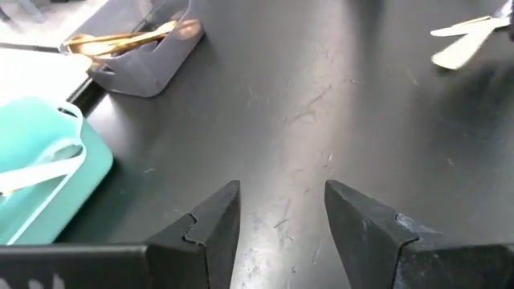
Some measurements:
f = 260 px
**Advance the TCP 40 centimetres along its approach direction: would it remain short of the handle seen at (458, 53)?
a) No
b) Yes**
a

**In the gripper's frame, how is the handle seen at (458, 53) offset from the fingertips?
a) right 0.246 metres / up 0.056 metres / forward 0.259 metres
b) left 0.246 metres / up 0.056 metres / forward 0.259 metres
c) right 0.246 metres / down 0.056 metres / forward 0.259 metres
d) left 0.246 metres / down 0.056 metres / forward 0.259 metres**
a

